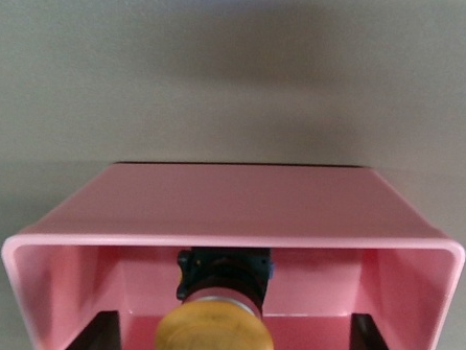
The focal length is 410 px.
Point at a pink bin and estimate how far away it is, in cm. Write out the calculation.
Pixel: (289, 211)
Edges: (16, 294), (451, 294)
Size in pixels = 451 - 16 = 435 px
True size ≈ 14.1 cm
Depth = focal length × true size / size in pixels = 410 × 14.1 / 435 = 13.3 cm
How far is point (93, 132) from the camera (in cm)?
17.9
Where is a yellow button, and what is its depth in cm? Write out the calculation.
Pixel: (213, 347)
Edges: (156, 348), (273, 348)
Size in pixels = 273 - 156 = 117 px
True size ≈ 3.7 cm
Depth = focal length × true size / size in pixels = 410 × 3.7 / 117 = 13.0 cm
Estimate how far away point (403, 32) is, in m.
0.17
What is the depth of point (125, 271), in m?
0.21
